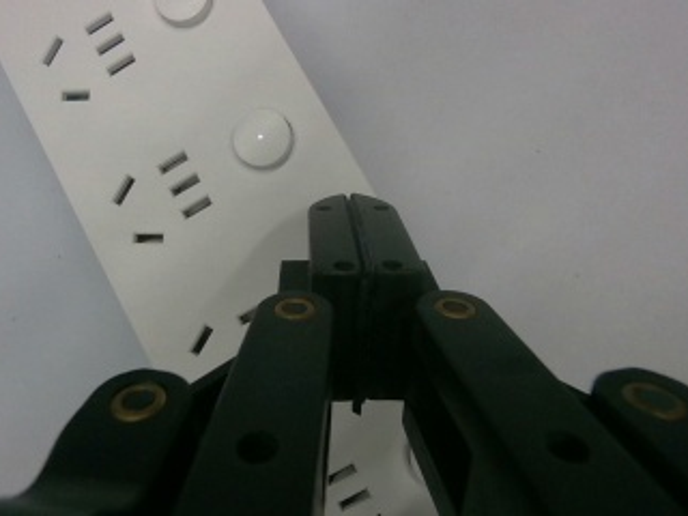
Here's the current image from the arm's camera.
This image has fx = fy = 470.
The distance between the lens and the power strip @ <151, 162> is 0.114 meters.
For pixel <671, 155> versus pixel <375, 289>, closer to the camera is pixel <375, 289>.
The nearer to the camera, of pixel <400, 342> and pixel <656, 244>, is pixel <400, 342>.
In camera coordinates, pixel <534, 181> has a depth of 0.138 meters.
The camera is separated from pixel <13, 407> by 0.143 meters.
